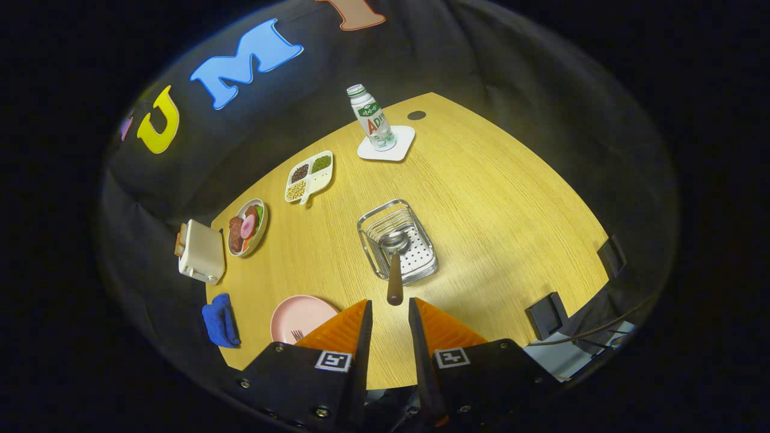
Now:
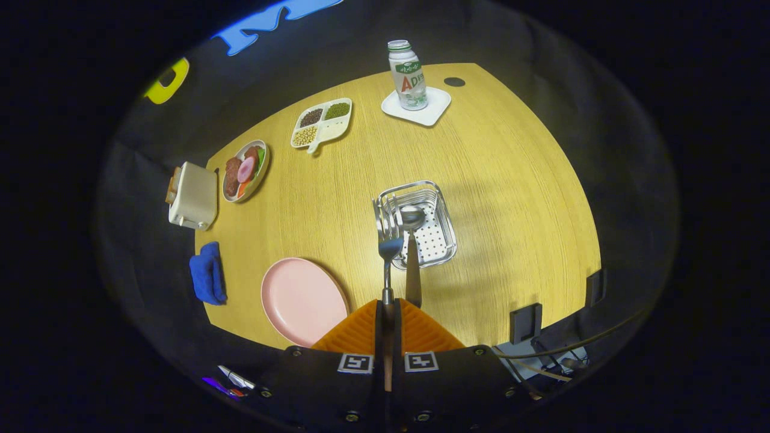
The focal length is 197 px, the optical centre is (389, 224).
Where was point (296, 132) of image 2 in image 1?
[288, 188]
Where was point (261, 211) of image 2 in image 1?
[265, 262]
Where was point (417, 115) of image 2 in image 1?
[389, 153]
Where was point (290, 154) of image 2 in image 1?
[286, 209]
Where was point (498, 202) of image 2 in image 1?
[477, 210]
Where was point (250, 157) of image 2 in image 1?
[250, 215]
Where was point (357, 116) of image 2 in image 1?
[338, 165]
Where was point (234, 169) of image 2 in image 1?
[237, 227]
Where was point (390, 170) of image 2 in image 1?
[373, 206]
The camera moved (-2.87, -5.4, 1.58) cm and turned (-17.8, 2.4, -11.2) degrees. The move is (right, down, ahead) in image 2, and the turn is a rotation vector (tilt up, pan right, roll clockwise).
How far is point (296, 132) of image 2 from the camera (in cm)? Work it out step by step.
Same point in image 1: (288, 188)
Lens distortion: too large to triangulate
Estimated depth ~ 41.4 cm
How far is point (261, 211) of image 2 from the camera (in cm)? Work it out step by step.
Same point in image 1: (265, 262)
Lens distortion: too large to triangulate
Estimated depth ~ 39.7 cm
